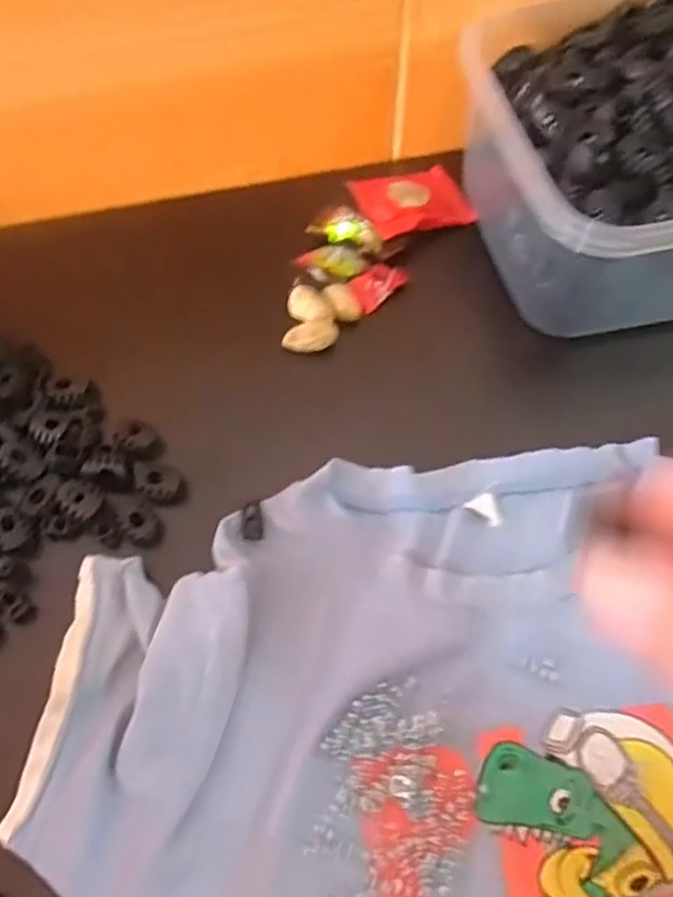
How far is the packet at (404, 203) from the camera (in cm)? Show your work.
Opposite edges: (361, 213), (463, 192)
Actual size ≈ 6.0 cm
Size in pixels = √((463 − 361)² + (213 − 192)²) = 104 px
Focal length ≈ 680 px
Distance from the camera = focal length × actual size ÷ size in pixels = 680 × 6.0 ÷ 104 = 39.2 cm
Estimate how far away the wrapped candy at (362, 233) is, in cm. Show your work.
Opposite edges: (320, 216), (398, 253)
Actual size ≈ 4.8 cm
Size in pixels = √((398 − 320)² + (253 − 216)²) = 86 px
Distance from the camera = focal length × actual size ÷ size in pixels = 680 × 4.8 ÷ 86 = 38.0 cm
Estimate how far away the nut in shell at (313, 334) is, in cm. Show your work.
Opposite edges: (281, 341), (339, 332)
Actual size ≈ 3.0 cm
Size in pixels = √((339 − 281)² + (341 − 332)²) = 59 px
Distance from the camera = focal length × actual size ÷ size in pixels = 680 × 3.0 ÷ 59 = 34.6 cm
